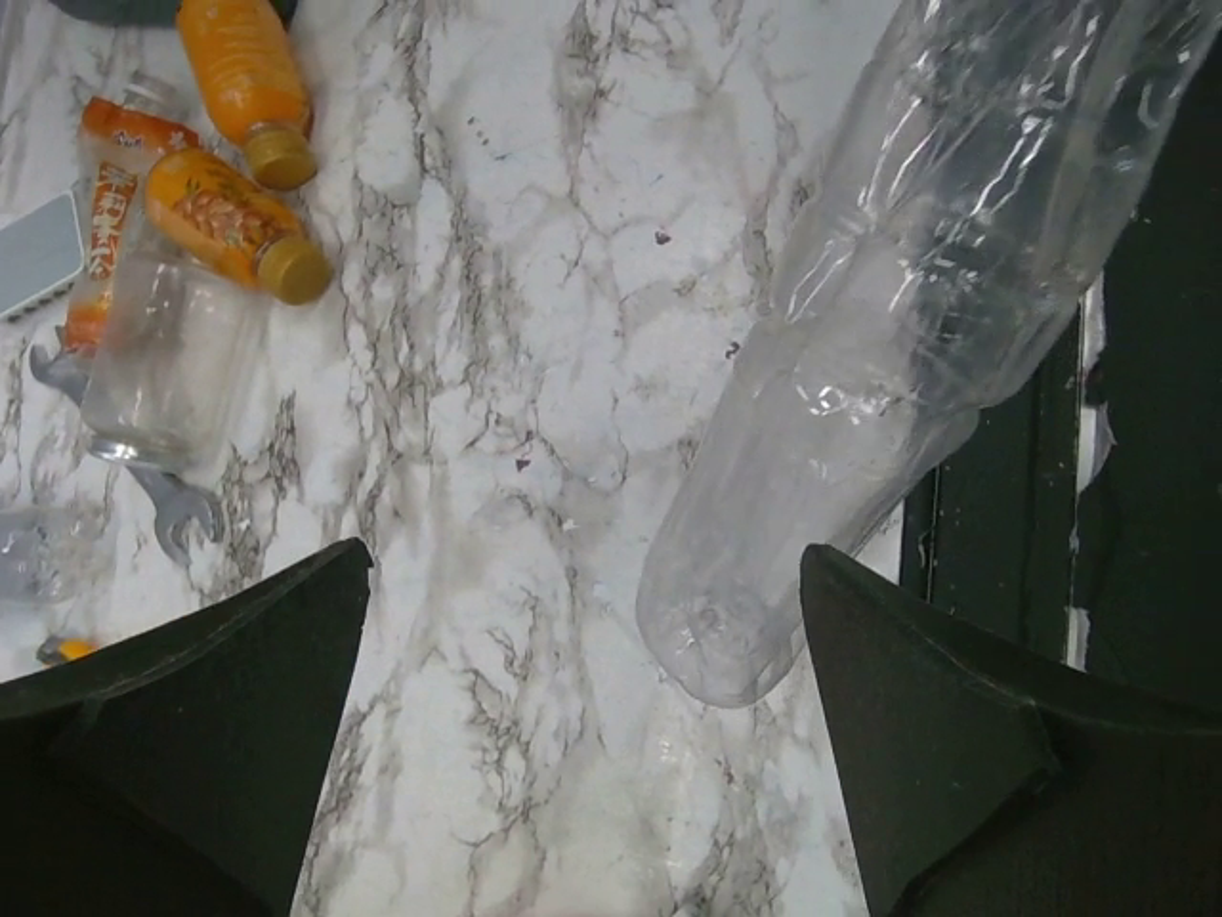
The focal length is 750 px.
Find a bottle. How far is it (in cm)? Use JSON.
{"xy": [999, 142], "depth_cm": 12.7}
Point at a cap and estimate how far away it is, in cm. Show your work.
Location: (294, 272)
Edge pixels: (270, 247), (318, 296)
Apparent size = √((318 − 270)² + (296 − 247)²) = 69 px
Physical size ≈ 4.1 cm
Distance from the camera = focal length × physical size / apparent size = 750 × 4.1 / 69 = 44.6 cm
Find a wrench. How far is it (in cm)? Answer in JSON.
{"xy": [180, 501], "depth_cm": 49.3}
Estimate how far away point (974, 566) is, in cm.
36.4
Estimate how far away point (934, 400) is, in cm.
14.0
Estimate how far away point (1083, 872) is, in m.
0.06
